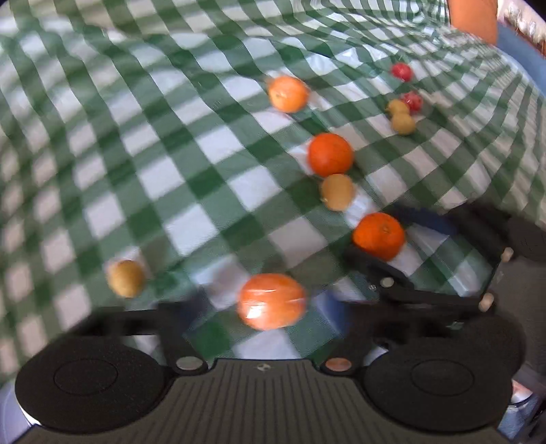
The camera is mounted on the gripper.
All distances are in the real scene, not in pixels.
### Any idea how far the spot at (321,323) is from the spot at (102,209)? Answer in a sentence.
Measured in 3D, the distance from the spot at (321,323) to the spot at (102,209) is 20 cm.

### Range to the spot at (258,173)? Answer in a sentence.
The distance between the lens and the spot at (258,173) is 20 cm.

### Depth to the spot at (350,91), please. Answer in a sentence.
The z-distance from the camera to the spot at (350,91) is 25 cm.

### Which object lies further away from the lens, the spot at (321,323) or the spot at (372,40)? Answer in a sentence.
In terms of distance to the camera, between the spot at (321,323) and the spot at (372,40) the larger belongs to the spot at (372,40).

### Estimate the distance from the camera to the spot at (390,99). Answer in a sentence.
The photo places the spot at (390,99) at a depth of 26 cm.

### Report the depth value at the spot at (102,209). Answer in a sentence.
Seen from the camera, the spot at (102,209) lies at a depth of 19 cm.

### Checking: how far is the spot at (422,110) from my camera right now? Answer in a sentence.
The photo places the spot at (422,110) at a depth of 25 cm.

